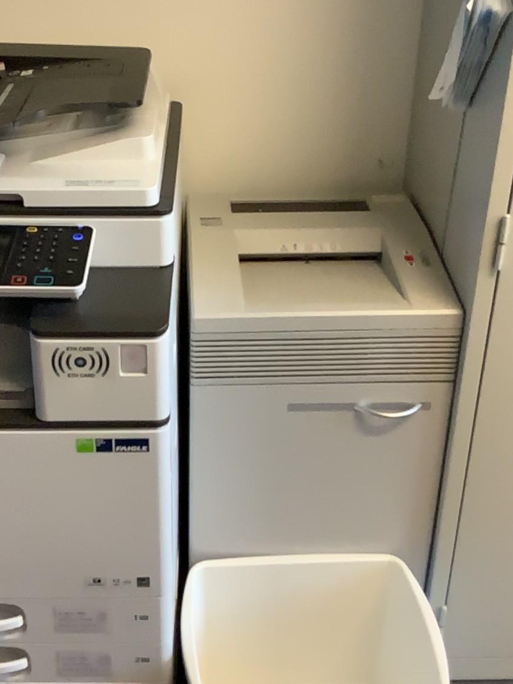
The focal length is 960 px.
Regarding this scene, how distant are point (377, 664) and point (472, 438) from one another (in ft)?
1.74

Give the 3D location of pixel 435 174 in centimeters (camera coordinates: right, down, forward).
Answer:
(33, -31, 176)

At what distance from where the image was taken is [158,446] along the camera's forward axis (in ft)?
4.54

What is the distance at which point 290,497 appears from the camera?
5.66 ft

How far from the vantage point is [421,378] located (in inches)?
63.9

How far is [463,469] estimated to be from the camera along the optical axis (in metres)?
1.71

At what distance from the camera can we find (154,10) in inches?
68.1

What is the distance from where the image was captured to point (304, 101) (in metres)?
1.84

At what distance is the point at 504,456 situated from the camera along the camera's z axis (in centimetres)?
169

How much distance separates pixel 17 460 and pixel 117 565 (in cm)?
24

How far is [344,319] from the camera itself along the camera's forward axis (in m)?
1.54

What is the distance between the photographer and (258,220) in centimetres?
177

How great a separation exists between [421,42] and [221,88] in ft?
1.25

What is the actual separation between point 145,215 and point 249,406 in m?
0.40

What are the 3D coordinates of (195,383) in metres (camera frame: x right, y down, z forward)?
(-0.10, 0.07, 1.58)

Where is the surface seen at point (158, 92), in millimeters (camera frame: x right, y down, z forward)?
(-185, -472, 1787)
